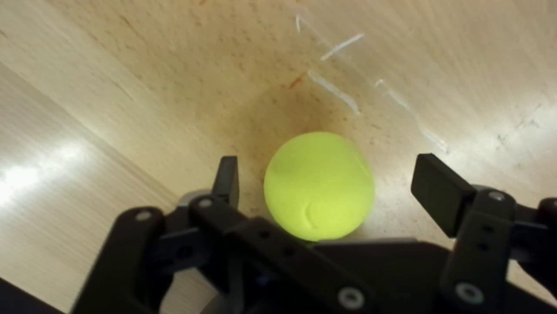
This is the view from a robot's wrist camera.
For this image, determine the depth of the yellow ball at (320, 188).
roughly 16.4 cm
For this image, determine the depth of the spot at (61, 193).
roughly 20.5 cm
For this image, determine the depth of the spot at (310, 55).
roughly 18.9 cm
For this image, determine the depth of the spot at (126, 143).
roughly 19.9 cm
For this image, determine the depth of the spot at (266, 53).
roughly 18.8 cm
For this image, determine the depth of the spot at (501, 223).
roughly 9.1 cm
